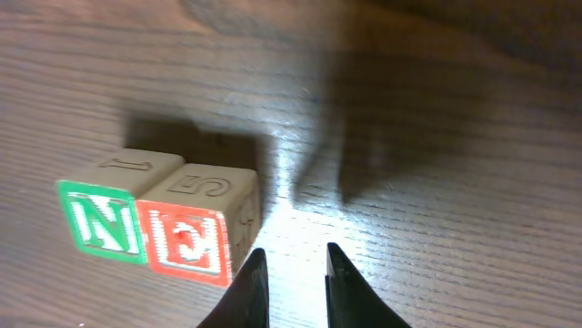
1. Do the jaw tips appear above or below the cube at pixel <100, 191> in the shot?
below
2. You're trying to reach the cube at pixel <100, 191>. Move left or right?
left
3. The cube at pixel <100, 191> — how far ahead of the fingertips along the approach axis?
0.01 m
